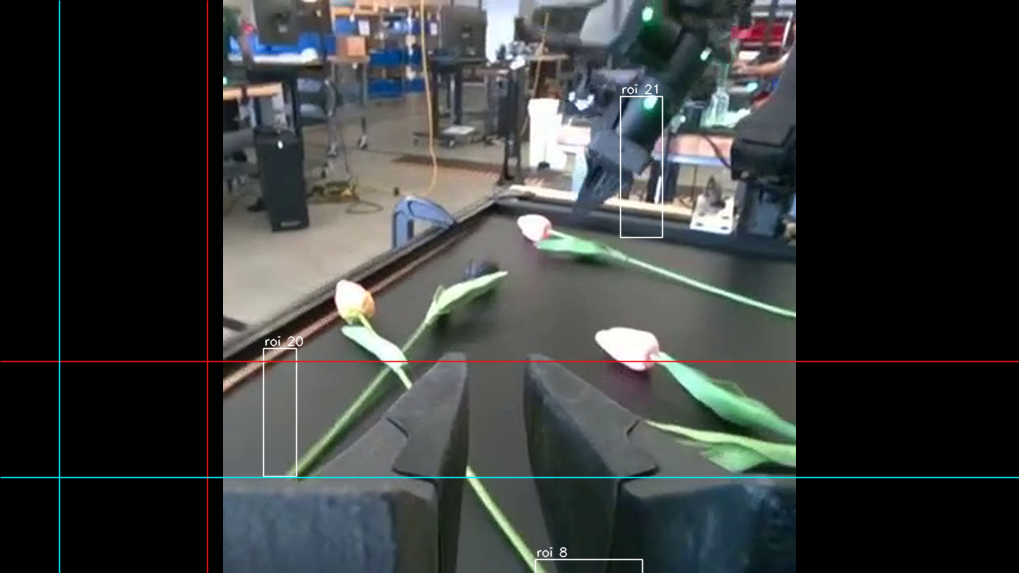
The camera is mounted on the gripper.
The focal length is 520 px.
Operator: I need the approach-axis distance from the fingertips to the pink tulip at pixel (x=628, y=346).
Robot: 26.8 centimeters from the fingertips.
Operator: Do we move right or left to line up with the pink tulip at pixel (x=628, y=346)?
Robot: Hmm, right.
